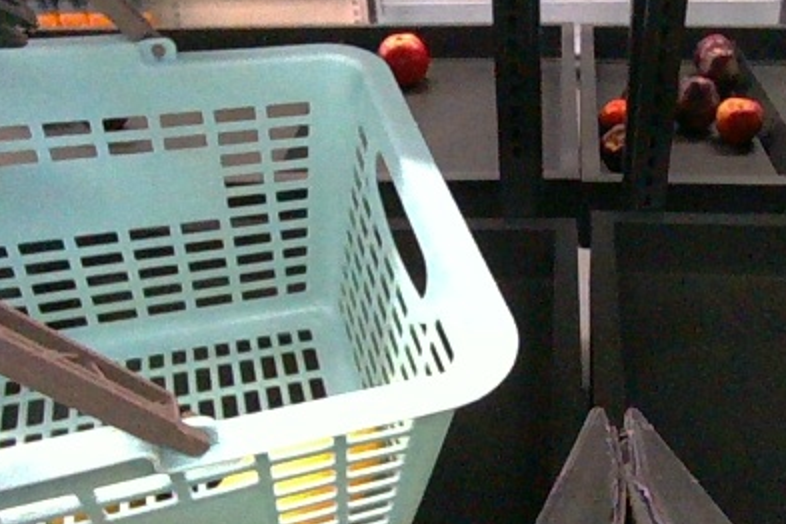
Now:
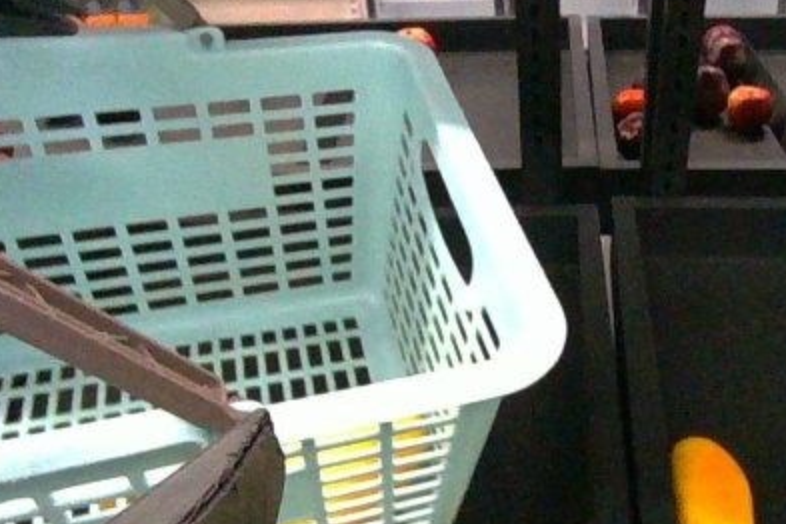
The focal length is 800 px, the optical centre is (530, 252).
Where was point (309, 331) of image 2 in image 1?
[263, 343]
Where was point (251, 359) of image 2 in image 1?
[203, 371]
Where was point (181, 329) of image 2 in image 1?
[131, 342]
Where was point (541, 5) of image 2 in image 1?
[519, 14]
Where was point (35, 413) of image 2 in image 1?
out of view
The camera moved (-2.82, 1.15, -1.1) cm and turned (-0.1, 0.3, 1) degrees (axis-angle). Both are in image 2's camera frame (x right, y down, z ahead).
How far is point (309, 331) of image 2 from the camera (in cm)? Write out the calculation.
In image 1: (263, 343)
Lens distortion: small
With the camera's turn undone = (263, 343) rotated by (0.1, -0.3, -1) degrees = (260, 346)
Parallax in x = 260 - 309 = -49 px
Pixels from centre = 260 - 530 = -270 px
Depth = (focal length * move right - pixels from centre * move ahead) / parallax = (800 * (-2.82) - (-270) * (-1.1)) / (-49) = (-2256 - 297) / (-49) = -2553 / (-49) = 52.1 cm
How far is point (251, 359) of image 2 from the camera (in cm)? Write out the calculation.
In image 1: (203, 371)
Lens distortion: small
With the camera's turn undone = (203, 371) rotated by (0.1, -0.3, -1) degrees = (200, 376)
Parallax in x = 200 - 251 = -51 px
Pixels from centre = 200 - 530 = -330 px
Depth = (focal length * move right - pixels from centre * move ahead) / parallax = (800 * (-2.82) - (-330) * (-1.1)) / (-51) = (-2256 - 363) / (-51) = -2619 / (-51) = 51.4 cm
